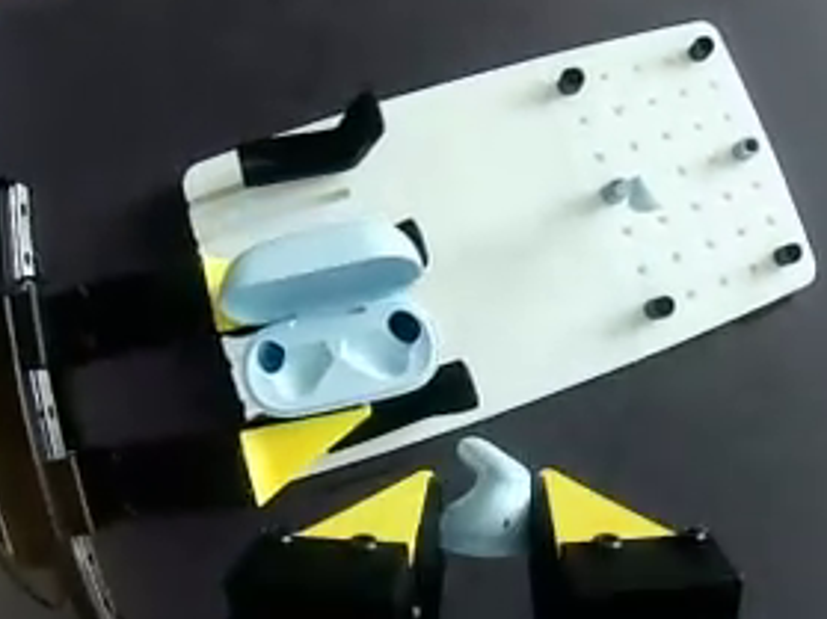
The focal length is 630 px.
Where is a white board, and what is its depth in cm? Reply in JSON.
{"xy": [546, 273], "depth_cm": 29.4}
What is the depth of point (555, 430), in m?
0.288
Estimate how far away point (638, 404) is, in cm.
29.5
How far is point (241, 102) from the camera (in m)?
0.296
